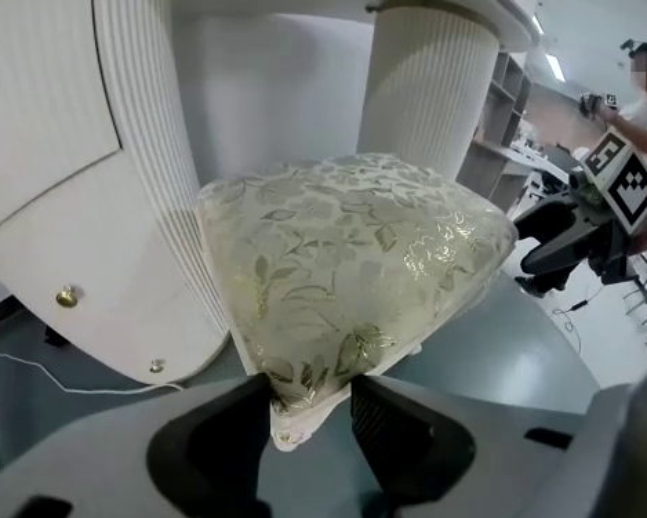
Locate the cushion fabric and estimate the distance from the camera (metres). (348, 268), 0.115 m
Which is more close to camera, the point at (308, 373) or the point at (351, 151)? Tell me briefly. Should be the point at (308, 373).
